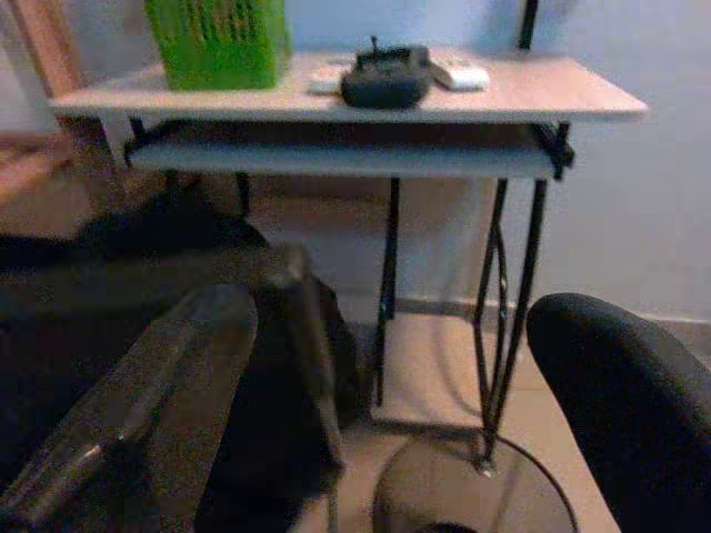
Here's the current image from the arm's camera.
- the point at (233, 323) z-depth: 86 mm
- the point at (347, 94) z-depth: 461 mm
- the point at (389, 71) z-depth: 458 mm
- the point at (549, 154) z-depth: 524 mm
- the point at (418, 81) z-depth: 444 mm
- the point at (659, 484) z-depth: 64 mm
